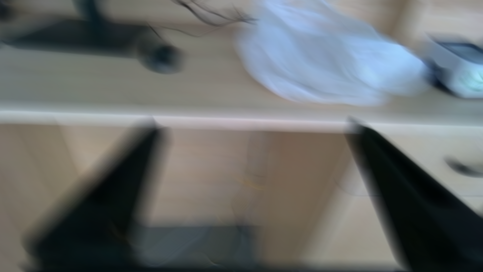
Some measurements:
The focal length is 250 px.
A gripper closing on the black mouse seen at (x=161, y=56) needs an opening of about 53 mm.
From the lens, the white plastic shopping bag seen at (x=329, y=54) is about 292 mm away.
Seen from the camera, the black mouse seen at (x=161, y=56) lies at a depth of 416 mm.
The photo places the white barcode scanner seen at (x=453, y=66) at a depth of 429 mm.
